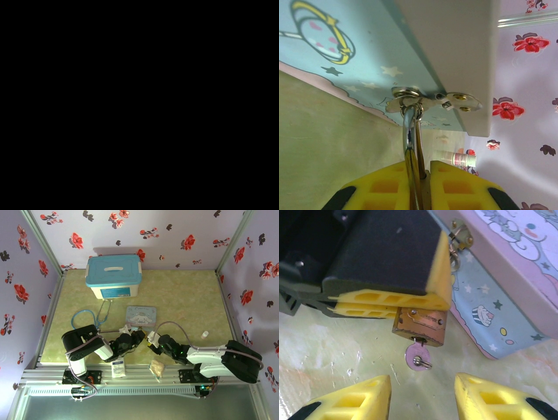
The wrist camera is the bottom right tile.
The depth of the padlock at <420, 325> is 9 centimetres.
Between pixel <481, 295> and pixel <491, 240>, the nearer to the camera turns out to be pixel <491, 240>.
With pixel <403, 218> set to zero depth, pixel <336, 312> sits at 2 centimetres.
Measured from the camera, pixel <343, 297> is 7 centimetres away.
